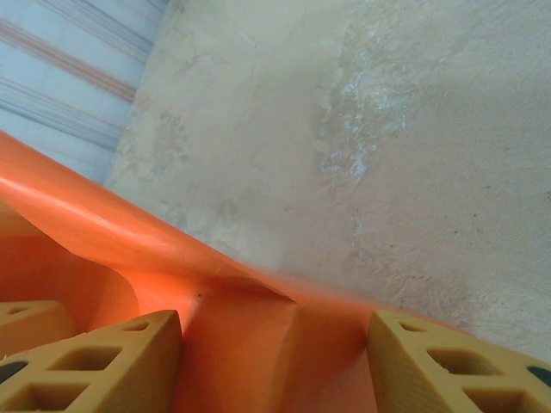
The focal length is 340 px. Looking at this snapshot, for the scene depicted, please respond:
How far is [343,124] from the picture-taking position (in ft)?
0.886

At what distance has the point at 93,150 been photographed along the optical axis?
0.660 m

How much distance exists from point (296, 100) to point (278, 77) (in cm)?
4.6

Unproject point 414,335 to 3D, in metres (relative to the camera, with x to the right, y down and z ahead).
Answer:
(0.032, 0.029, 0.076)

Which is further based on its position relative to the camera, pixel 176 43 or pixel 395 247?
pixel 176 43

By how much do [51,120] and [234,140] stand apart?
0.439 metres

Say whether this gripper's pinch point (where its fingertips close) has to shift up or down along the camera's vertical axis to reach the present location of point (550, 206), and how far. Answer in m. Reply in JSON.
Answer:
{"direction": "up", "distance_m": 0.033}

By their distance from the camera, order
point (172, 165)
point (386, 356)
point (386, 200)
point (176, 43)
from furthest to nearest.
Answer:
point (176, 43) → point (172, 165) → point (386, 200) → point (386, 356)

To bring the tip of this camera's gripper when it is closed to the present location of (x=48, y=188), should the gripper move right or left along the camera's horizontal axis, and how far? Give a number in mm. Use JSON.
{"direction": "left", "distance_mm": 54}

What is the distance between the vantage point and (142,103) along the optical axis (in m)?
0.609

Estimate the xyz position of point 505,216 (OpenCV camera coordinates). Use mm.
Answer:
(122, 6, 176)

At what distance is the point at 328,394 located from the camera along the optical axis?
85 millimetres

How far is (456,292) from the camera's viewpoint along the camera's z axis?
182 mm

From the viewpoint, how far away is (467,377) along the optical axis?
2.37 inches

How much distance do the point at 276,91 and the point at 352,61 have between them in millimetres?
87

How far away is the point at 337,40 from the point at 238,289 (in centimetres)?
28.1

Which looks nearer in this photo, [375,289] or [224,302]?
[224,302]

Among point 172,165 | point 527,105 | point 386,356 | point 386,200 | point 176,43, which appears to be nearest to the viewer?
point 386,356

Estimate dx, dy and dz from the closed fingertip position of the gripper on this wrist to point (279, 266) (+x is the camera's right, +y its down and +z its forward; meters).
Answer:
(0.004, 0.016, 0.183)

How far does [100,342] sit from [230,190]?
281 mm

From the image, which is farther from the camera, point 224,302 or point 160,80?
point 160,80

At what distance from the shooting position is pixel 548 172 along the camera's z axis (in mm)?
168

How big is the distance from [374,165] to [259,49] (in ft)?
0.744

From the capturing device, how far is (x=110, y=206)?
0.269 feet

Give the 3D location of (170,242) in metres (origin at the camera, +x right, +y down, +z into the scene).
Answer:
(-0.025, 0.009, 0.081)

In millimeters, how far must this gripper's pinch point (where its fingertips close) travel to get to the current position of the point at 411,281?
134

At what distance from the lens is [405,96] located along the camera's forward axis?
237mm
